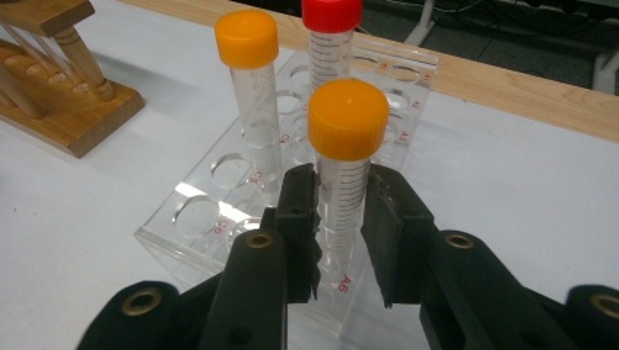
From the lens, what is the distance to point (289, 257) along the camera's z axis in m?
0.08

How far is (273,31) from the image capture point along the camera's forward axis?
105mm

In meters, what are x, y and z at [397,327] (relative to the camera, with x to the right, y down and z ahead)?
(0.045, 0.077, 0.160)

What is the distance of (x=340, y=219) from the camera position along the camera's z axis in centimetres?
9.0

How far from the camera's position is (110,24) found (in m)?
0.35

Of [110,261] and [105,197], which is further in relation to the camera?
[105,197]

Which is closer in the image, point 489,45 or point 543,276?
point 543,276

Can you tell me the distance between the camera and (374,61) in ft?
0.59

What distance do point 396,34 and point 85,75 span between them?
152.4cm

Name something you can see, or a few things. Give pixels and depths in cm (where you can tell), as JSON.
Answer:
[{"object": "orange-capped tube", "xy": [343, 168], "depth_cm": 7.7}, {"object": "clear rack", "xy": [210, 219]}]

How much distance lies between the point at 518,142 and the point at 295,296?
0.23 m

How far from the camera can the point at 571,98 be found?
29.6 cm

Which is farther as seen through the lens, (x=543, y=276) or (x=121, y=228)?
(x=121, y=228)

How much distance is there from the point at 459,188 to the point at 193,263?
0.18m

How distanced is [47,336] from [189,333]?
0.15m

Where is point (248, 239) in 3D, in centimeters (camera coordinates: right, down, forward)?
(-1.3, 1.4, 7.0)

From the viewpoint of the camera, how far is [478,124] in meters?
0.25

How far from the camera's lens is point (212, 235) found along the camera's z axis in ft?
0.38
